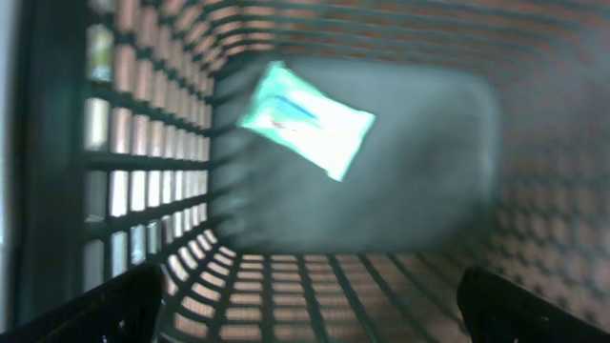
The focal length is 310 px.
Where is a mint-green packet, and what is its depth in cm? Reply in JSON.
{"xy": [301, 119], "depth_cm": 35.2}
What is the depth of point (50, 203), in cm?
13.5
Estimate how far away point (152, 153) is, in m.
0.21
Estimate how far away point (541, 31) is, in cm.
28.3
